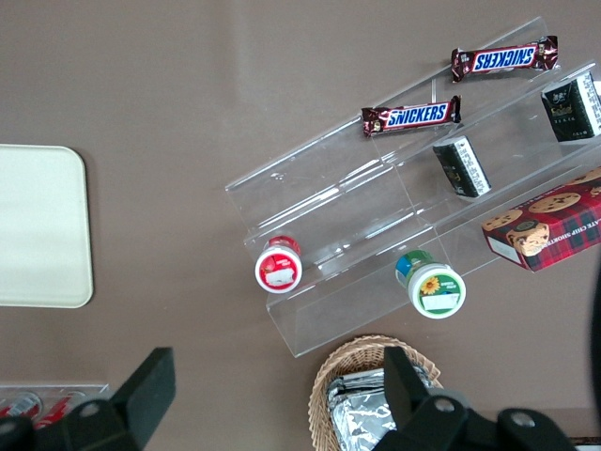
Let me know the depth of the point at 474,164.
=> About 43.7 centimetres from the camera.
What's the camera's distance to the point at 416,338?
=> About 62.1 centimetres.
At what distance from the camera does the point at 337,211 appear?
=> Looks like 58.4 centimetres.
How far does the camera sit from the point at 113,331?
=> Its depth is about 61.8 centimetres.
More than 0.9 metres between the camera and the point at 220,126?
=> no
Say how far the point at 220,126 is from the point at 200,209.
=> Somewhere around 13.1 centimetres.
